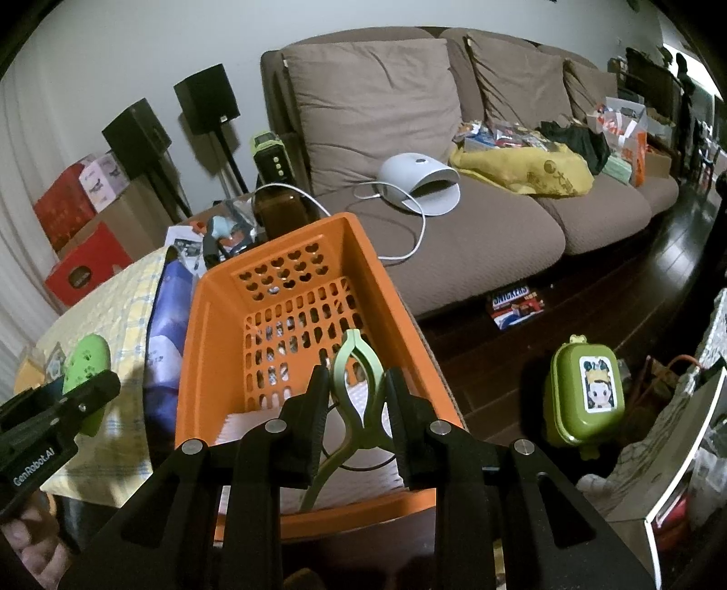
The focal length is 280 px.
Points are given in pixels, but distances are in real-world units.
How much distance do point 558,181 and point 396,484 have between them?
75.4 centimetres

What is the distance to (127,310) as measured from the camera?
29.0cm

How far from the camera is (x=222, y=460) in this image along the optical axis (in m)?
0.066

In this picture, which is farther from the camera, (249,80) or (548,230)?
(249,80)

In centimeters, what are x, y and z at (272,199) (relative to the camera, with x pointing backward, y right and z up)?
(-41.3, -13.5, 16.3)

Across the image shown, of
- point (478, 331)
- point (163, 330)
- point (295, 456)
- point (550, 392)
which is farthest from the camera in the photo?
point (478, 331)

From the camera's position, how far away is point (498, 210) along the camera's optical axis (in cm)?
57.3

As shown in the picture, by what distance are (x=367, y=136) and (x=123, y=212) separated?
2.472 feet

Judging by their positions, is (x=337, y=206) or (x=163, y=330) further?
(x=337, y=206)

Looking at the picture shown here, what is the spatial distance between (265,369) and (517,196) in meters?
0.694

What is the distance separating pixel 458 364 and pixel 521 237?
1.340ft

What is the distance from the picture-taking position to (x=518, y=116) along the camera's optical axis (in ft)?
2.396

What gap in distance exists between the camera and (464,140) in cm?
68.3

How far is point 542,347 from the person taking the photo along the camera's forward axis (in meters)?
0.723

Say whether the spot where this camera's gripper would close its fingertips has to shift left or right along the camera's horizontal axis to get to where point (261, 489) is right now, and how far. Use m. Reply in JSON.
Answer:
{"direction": "left", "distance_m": 0.024}

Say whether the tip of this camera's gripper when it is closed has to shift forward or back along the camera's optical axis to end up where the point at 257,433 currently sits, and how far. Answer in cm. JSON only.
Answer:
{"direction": "back", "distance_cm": 5.6}

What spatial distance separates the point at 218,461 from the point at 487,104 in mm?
1152

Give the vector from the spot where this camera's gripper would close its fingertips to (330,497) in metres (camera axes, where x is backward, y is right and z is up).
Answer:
(-0.043, -0.021, -0.111)

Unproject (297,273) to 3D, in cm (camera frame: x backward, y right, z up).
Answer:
(-38.5, -8.2, 3.7)

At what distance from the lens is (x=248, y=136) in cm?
91.7

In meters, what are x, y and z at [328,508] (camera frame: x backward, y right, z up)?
(-0.165, -0.021, -0.154)

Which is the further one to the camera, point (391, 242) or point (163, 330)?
point (391, 242)

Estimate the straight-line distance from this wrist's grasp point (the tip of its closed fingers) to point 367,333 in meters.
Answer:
0.192

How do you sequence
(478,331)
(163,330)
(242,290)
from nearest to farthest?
(163,330) → (242,290) → (478,331)

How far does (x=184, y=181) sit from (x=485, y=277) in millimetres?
1157

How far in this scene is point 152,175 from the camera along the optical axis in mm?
751

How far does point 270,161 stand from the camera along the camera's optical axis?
16.69 inches
